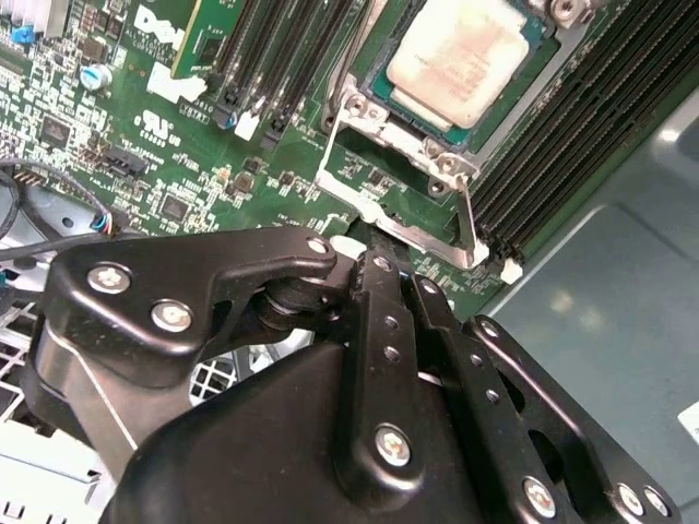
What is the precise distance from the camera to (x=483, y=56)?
0.531ft

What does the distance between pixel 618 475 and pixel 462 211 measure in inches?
5.21

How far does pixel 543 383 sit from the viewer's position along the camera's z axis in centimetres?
10.5

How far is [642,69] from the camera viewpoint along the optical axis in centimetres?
16.9

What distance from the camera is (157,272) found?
77 millimetres

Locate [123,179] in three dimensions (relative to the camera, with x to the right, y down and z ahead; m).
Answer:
(-0.104, -0.037, 0.200)

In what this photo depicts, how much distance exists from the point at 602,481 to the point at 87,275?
98 mm

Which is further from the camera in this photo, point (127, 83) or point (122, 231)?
point (122, 231)

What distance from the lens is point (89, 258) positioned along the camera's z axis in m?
0.071

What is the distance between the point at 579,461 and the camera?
0.089 m

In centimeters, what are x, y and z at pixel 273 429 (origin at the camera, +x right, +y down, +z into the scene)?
(-1.1, 2.5, 6.2)

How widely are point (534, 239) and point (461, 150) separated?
61 millimetres

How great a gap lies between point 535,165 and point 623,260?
53 millimetres

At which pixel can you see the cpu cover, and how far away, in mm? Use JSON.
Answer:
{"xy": [469, 224], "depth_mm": 193}

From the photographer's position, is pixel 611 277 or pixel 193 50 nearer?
pixel 193 50

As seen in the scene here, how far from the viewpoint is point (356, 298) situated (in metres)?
0.104

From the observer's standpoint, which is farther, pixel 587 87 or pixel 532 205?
pixel 532 205

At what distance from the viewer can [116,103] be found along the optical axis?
0.181 m
